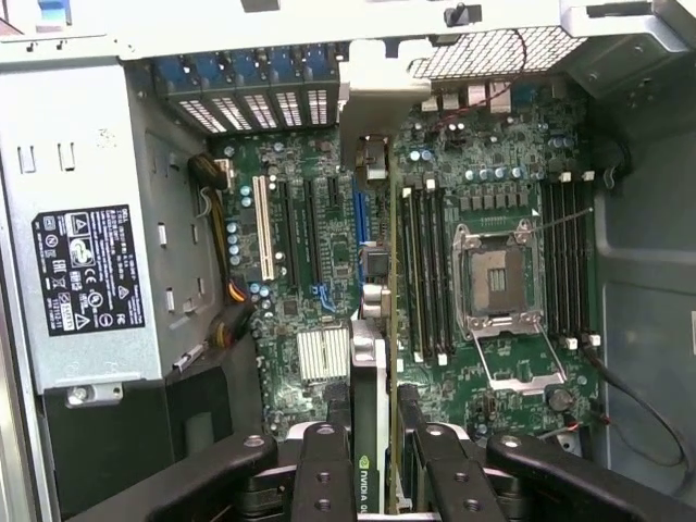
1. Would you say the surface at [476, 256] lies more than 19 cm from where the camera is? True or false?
true
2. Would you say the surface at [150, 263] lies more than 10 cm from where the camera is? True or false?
true
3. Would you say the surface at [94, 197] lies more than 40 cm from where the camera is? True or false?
false
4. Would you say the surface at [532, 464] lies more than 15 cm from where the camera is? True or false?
false
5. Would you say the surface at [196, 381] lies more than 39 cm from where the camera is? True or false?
false
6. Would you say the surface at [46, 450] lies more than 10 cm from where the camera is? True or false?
true
